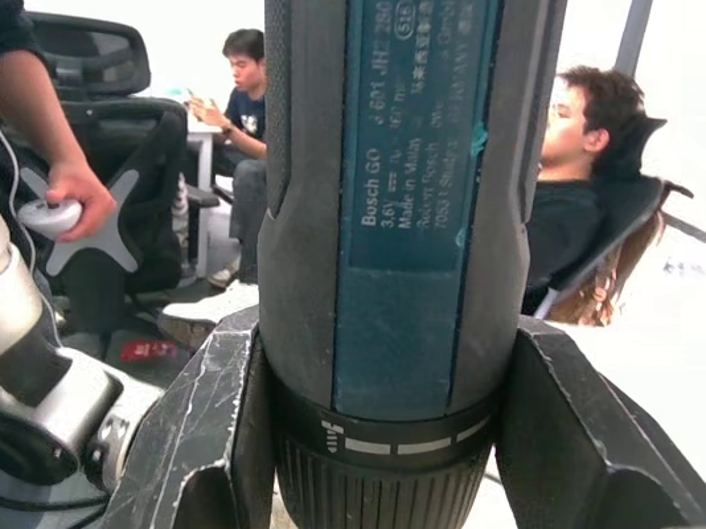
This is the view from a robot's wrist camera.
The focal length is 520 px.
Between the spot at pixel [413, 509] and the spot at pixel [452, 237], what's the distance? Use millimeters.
45 mm
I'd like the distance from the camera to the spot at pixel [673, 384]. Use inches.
23.7 in
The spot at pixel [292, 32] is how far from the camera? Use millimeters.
58 mm
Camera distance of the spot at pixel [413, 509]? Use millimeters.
80 mm
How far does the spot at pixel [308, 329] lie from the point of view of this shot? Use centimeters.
6.7 cm
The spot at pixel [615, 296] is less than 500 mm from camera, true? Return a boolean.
false
